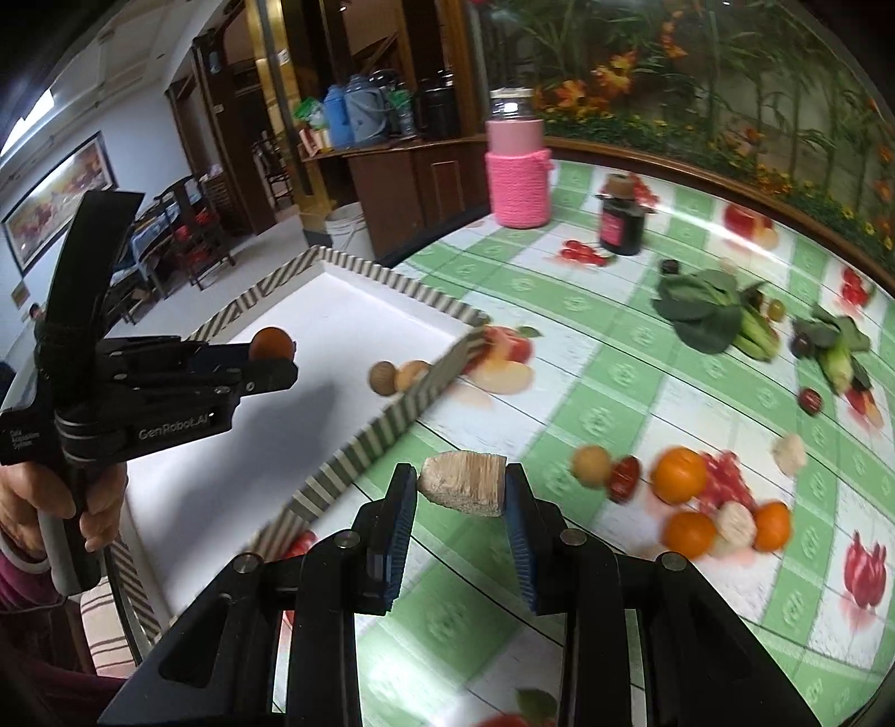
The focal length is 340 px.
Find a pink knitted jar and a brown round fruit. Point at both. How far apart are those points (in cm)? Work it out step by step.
Pink knitted jar: pixel (517, 180), depth ≈ 35.4 cm
Brown round fruit: pixel (380, 379), depth ≈ 23.0 cm
Offset across the image ≈ 27.0 cm
Depth offset = 35.4 - 23.0 = 12.4 cm
Straight-line distance = √(offset across the image² + depth offset²) = √(27.0² + 12.4²) = 29.7 cm
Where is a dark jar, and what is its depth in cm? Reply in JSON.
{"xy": [622, 218], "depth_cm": 31.5}
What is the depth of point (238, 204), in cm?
272.4
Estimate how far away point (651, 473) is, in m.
0.172
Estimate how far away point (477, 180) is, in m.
1.261
